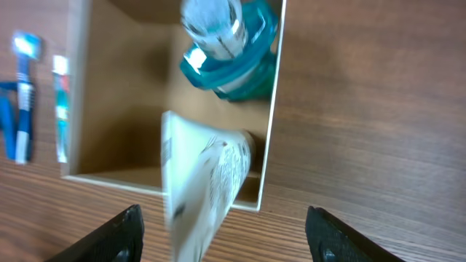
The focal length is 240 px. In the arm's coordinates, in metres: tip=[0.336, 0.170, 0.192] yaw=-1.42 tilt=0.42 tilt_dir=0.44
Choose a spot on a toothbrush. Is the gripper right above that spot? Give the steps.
Toothbrush: at (26, 42)
Spot straight below the gripper: (251, 154)
Gap right in the image ≈ -0.314 m
Gap up in the image ≈ 0.149 m
Image right, in the arm's axes = (cos(yaw), sin(yaw)) = (cos(-1.42), sin(-1.42)) = (0.150, -0.989)
Image up, in the arm's axes = (-sin(yaw), cos(yaw)) = (0.989, 0.150)
Move = gap right · image right + gap up · image up = -0.314 · (0.150, -0.989) + 0.149 · (0.989, 0.150) = (0.100, 0.333) m
New position = tip + move = (0.336, 0.170) + (0.100, 0.333) = (0.436, 0.503) m
Length of the move = √(0.100² + 0.333²) = 0.348 m
Lined up (within 0.02 m)? 0.348 ≥ 0.02, so no
